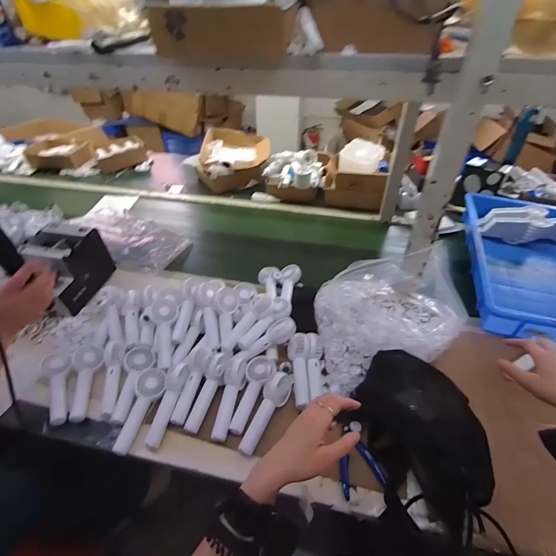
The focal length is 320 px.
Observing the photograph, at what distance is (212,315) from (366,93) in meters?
0.490

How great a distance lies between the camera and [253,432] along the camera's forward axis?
1.712 ft

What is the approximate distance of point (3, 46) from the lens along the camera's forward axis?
0.611 meters

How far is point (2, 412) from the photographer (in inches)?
23.85

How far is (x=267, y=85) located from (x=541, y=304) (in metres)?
0.801

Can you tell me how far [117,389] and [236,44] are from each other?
62.2 centimetres

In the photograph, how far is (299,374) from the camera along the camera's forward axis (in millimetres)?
604

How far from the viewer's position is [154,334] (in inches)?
26.07

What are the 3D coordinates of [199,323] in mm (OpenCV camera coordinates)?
(-167, 97, 675)

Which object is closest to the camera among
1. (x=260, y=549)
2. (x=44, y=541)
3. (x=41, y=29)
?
(x=260, y=549)

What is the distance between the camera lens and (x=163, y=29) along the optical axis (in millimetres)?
472

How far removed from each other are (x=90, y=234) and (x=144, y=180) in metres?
0.748

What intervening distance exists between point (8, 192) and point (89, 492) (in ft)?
4.587

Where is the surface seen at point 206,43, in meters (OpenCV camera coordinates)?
(-0.110, -0.360, 0.486)

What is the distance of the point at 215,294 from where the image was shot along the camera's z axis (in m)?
0.669

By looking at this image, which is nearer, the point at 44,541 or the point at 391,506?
the point at 391,506

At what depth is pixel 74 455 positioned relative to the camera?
2.710 feet

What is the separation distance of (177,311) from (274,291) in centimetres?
23.7

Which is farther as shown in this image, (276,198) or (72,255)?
(276,198)

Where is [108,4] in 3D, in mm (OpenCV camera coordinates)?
(-317, -510, 590)

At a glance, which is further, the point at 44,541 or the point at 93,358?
the point at 44,541

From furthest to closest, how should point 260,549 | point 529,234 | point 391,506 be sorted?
1. point 529,234
2. point 391,506
3. point 260,549

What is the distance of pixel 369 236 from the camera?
1.113m
